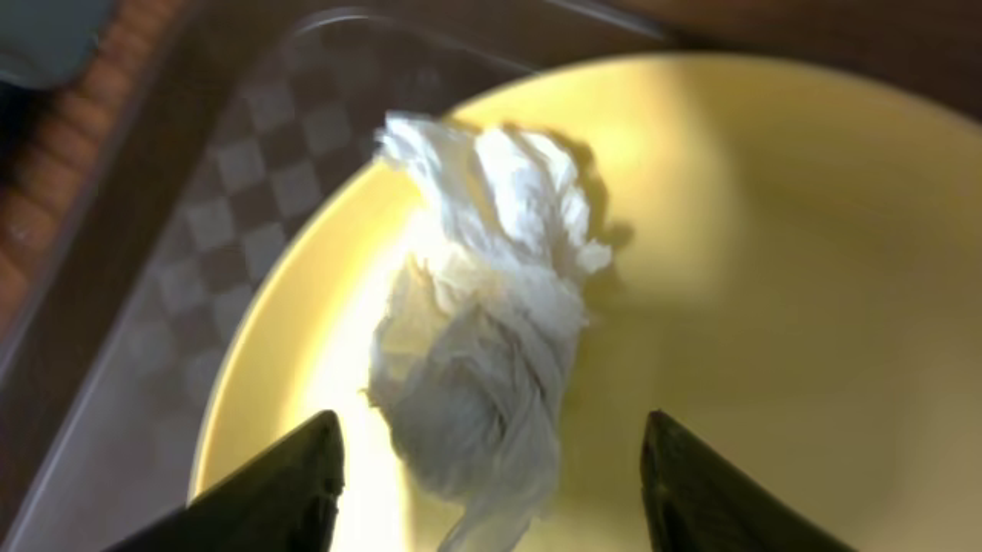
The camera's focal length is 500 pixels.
Prompt: Bucketing x into two bins where bin 0 is the left half, which does the part of the yellow plate @ 786,190 fall in, column 1 or column 0?
Response: column 1

Prompt: Suppose you stand behind the camera facing the same way. Which shoulder, left or right, is the yellow plate @ 786,190 farther from?
Response: left

